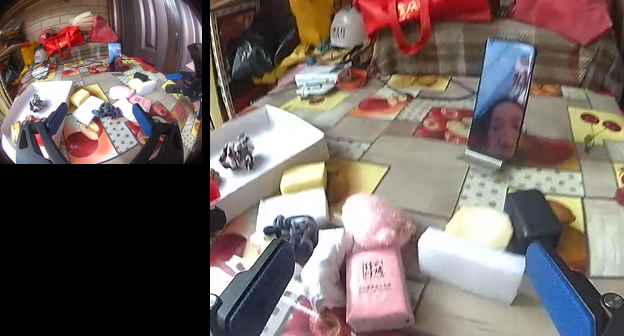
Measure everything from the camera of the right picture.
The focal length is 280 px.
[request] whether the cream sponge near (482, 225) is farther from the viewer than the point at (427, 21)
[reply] No
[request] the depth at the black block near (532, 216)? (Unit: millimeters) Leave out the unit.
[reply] 247
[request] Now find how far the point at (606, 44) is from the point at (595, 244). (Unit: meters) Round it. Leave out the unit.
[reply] 0.53
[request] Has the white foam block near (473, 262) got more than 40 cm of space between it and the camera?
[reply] No
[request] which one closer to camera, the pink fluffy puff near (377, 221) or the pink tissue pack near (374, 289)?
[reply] pink tissue pack
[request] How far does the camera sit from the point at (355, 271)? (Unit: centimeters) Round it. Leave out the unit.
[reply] 22
